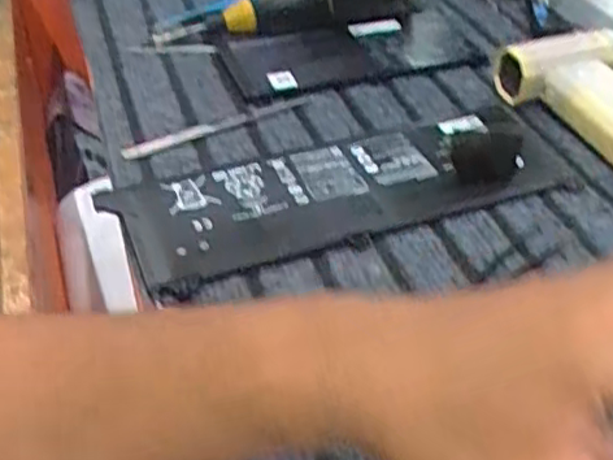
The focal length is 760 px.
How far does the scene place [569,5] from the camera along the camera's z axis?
0.62 m

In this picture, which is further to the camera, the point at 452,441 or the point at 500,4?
the point at 500,4

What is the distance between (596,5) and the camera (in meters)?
0.60

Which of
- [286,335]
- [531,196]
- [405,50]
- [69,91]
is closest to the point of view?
[286,335]

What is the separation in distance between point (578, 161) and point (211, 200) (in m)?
0.23

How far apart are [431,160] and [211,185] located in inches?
5.28

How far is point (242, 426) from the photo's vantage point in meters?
0.23

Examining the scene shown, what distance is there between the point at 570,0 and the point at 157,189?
1.300 ft

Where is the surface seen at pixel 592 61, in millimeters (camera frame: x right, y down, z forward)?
(189, -111, 494)

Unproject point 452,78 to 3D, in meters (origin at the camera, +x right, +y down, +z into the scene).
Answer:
(0.104, -0.108, 0.538)

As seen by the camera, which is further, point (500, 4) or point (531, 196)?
point (500, 4)

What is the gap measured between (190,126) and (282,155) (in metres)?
0.07

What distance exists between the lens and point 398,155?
0.46 metres

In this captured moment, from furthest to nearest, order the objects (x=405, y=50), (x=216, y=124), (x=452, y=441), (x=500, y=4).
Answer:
(x=500, y=4) > (x=405, y=50) > (x=216, y=124) > (x=452, y=441)

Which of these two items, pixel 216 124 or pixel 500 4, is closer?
pixel 216 124

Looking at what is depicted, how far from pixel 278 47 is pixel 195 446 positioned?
0.41 meters

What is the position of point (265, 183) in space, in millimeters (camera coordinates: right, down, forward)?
(-24, -27, 438)

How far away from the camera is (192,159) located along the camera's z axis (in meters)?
0.45

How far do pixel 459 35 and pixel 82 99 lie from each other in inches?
15.51

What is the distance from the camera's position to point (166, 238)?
1.317 feet

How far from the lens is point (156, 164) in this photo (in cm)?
46.6

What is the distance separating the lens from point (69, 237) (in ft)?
1.96

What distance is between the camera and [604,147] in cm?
45.8
